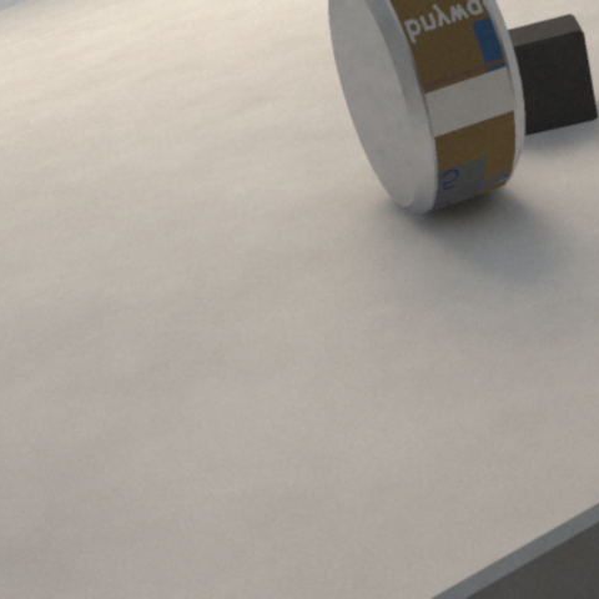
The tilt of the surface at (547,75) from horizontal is 90 degrees.
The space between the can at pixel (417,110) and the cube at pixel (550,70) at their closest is 2 centimeters.
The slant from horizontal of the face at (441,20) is 58 degrees.
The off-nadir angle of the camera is 67 degrees.
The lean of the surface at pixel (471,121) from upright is 8 degrees.
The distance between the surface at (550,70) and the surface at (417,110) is 10 centimeters.
